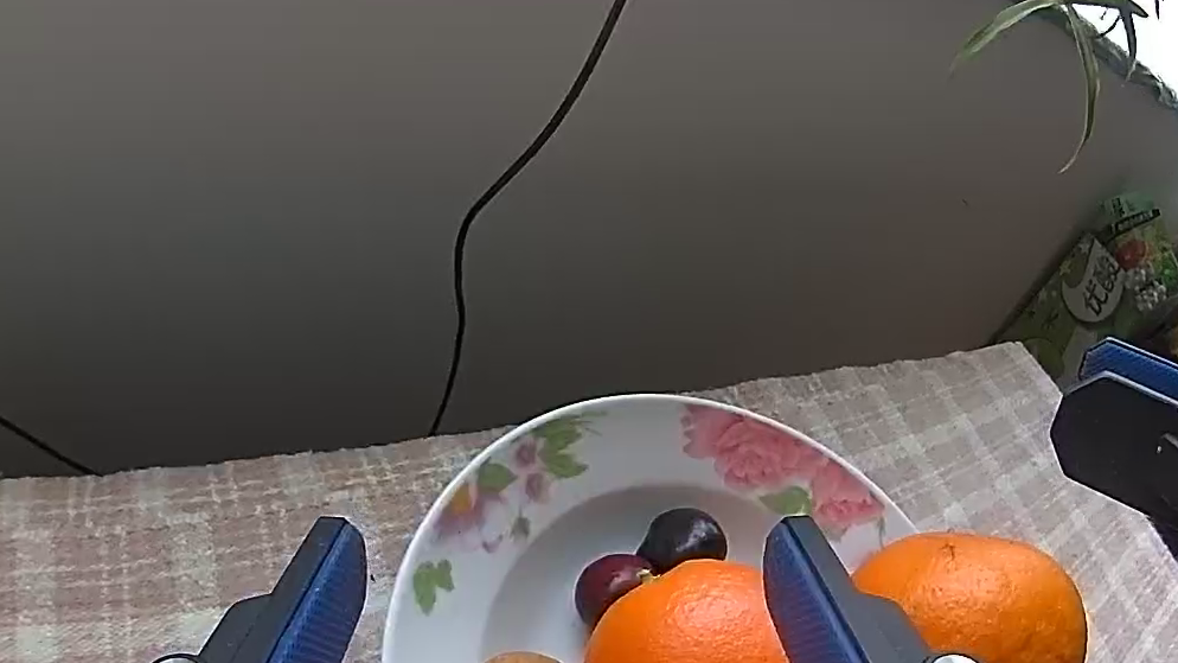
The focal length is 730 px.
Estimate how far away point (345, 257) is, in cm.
32.1
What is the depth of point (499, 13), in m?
0.266
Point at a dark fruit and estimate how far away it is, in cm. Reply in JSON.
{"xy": [682, 533], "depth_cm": 20.3}
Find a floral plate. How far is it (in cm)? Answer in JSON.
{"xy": [569, 490], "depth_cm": 20.7}
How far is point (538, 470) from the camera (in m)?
0.202
